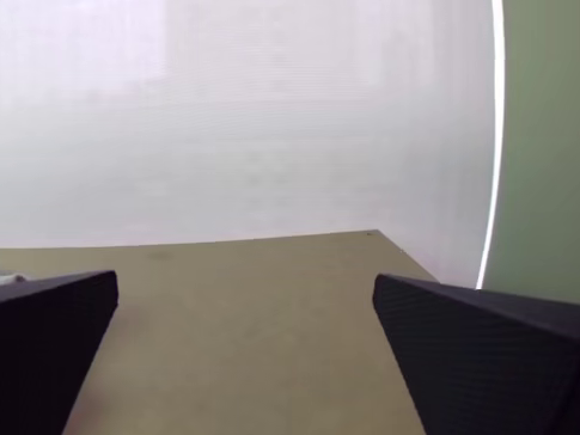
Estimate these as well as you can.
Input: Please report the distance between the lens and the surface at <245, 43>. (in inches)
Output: 21.1 in
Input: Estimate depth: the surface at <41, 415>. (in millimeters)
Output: 62 mm
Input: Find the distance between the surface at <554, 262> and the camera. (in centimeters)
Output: 67.3 cm
